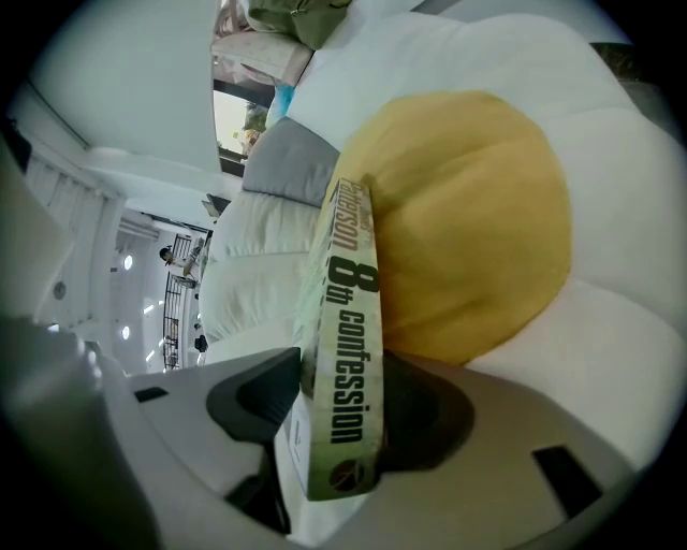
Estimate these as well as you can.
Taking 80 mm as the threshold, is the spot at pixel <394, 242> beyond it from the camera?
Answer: yes
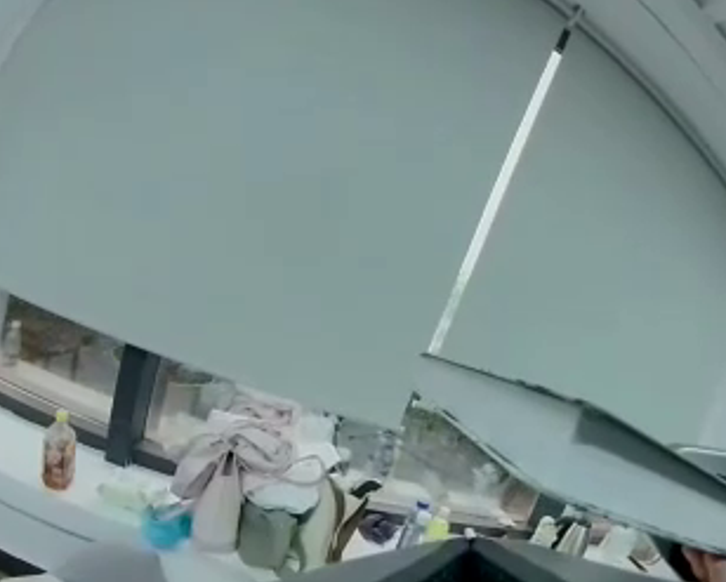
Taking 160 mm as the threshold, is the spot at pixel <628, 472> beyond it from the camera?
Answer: no
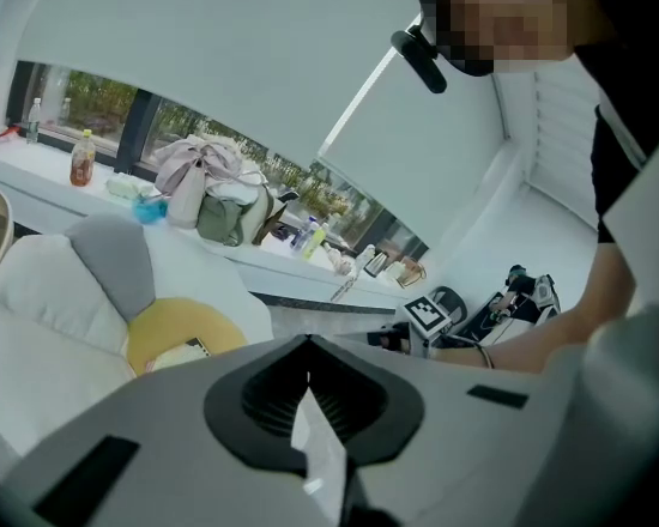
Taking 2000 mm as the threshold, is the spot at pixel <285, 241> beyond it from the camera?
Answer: no
